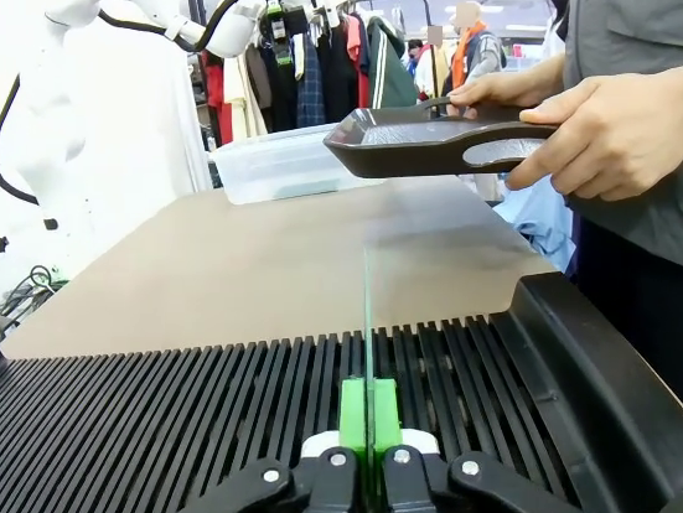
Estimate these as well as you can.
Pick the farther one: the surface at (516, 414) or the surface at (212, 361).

the surface at (212, 361)

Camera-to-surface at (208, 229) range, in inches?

approximately 26.3 in

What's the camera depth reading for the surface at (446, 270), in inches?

approximately 15.3 in

